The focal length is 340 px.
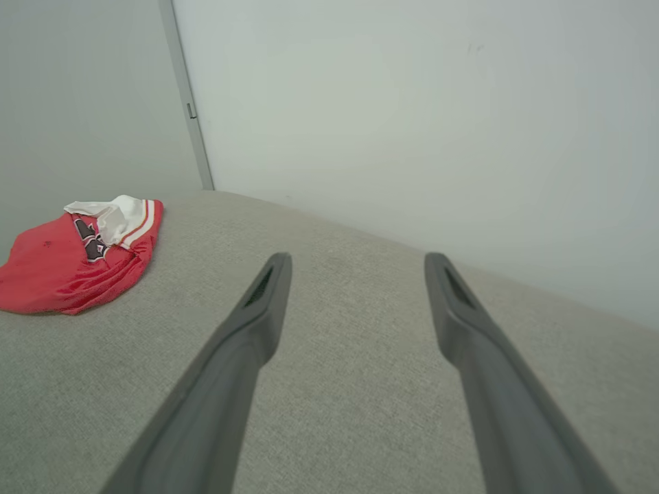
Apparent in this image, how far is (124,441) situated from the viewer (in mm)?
244

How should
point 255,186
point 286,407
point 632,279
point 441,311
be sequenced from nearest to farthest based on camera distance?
point 441,311
point 286,407
point 632,279
point 255,186

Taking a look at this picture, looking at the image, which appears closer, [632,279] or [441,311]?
[441,311]

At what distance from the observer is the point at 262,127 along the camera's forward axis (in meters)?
0.74

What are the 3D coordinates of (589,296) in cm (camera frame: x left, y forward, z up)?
(-40.1, 48.4, -7.6)

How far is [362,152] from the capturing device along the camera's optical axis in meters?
0.62

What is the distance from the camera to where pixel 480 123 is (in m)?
0.48

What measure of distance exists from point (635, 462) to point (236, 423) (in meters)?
0.29

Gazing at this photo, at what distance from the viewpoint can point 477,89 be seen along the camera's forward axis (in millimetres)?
463

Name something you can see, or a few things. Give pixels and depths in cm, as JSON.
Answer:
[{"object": "garment", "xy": [53, 270], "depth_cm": 38.8}]

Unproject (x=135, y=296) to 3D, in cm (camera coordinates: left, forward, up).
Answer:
(20.9, 37.2, -5.3)

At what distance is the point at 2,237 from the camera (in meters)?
0.61

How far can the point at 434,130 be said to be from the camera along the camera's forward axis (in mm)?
524

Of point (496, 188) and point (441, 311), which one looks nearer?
point (441, 311)

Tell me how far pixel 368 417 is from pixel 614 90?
1.534 feet

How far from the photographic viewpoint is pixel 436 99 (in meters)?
0.50

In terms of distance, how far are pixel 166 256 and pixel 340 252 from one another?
0.22m

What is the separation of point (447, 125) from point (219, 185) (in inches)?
25.58
